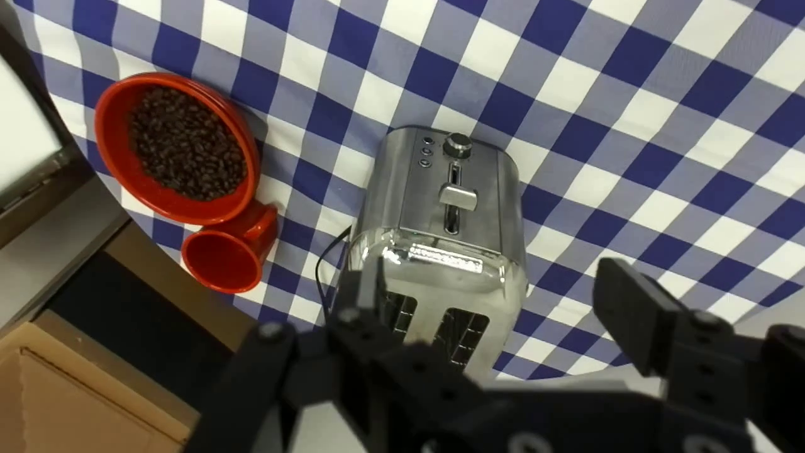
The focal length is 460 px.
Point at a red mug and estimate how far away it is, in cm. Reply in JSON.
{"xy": [224, 250], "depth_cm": 54.0}
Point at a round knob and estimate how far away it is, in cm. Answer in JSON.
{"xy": [456, 142], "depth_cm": 41.2}
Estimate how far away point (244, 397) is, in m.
0.090
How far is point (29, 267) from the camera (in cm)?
80.4
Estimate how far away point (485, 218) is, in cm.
36.5
